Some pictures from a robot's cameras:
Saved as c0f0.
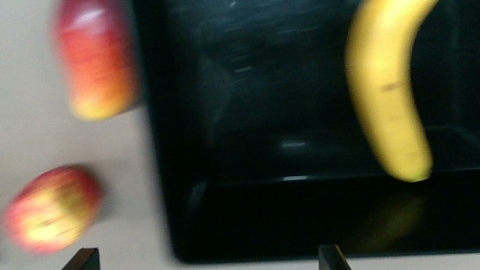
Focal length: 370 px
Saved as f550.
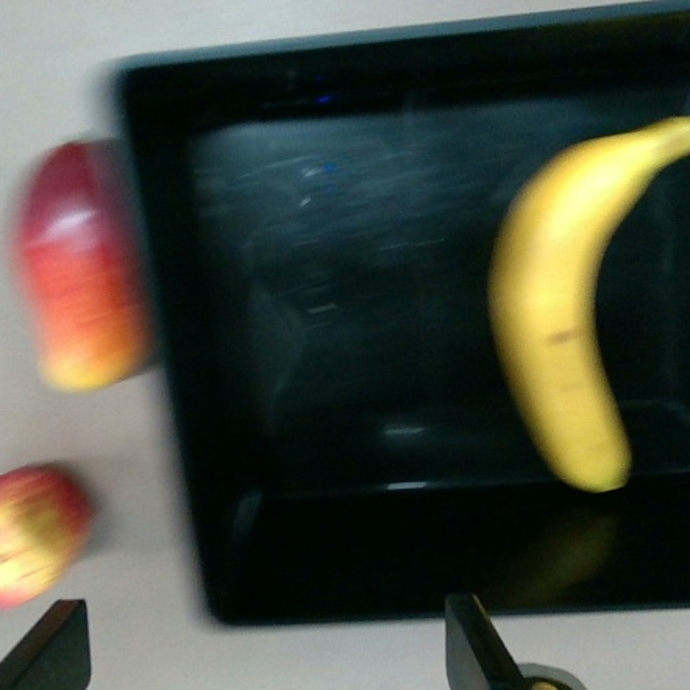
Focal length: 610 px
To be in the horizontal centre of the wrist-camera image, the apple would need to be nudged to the right.
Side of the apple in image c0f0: left.
